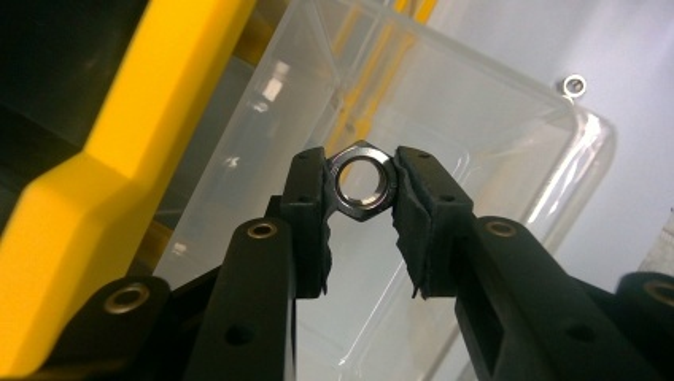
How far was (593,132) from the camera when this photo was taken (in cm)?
34.1

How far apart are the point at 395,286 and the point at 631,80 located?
0.312 m

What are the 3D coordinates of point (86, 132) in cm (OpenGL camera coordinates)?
(-5.3, 1.2, -7.2)

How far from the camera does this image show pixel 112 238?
69 millimetres

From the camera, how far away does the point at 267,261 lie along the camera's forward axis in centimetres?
6.9

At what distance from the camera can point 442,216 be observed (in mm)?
81

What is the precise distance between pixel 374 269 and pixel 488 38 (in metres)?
0.269

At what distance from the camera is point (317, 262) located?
8.8 centimetres

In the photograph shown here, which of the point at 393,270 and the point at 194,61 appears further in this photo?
the point at 393,270

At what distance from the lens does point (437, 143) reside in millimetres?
362

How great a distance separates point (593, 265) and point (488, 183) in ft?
0.430

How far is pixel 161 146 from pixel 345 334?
1.140 feet

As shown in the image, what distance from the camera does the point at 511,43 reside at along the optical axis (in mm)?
352

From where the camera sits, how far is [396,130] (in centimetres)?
36.8

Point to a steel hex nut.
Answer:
(364, 183)

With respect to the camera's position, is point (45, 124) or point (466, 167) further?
point (466, 167)

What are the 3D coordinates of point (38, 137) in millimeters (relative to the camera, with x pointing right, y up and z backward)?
(-63, 11, -72)
